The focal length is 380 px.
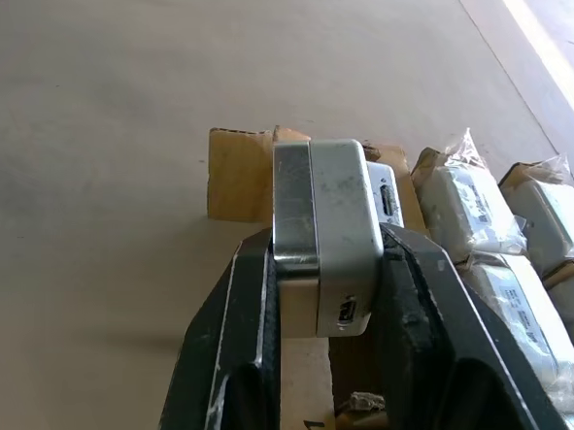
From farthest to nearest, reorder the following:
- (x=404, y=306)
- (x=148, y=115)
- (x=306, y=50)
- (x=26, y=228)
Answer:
1. (x=306, y=50)
2. (x=148, y=115)
3. (x=26, y=228)
4. (x=404, y=306)

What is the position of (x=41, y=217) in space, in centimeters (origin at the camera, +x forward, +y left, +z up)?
(15.5, 9.9, -0.1)

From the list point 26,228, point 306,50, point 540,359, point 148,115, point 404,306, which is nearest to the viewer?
point 404,306

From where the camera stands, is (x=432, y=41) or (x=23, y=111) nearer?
(x=23, y=111)

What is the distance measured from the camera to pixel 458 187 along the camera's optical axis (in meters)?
0.146

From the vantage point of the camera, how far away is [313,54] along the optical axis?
0.265m

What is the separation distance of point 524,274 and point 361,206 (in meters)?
0.082

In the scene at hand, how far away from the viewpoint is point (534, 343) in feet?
0.372

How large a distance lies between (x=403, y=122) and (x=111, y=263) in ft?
0.597

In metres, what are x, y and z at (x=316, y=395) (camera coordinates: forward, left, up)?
(0.100, -0.008, -0.047)

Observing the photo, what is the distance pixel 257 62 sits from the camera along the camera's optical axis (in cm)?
24.8

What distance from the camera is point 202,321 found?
0.210 feet

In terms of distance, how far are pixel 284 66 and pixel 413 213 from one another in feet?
0.490

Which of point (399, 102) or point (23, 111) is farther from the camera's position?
point (399, 102)

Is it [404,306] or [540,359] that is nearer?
[404,306]

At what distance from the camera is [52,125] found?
185 mm

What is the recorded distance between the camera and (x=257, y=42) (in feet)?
0.863

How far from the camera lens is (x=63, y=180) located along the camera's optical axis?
16.7 cm

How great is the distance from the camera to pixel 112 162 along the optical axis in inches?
7.00

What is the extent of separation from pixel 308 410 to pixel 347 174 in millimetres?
60

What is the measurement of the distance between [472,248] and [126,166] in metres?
0.150

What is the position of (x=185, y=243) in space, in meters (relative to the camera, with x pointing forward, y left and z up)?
(0.159, 0.042, -0.011)

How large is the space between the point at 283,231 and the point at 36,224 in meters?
0.123
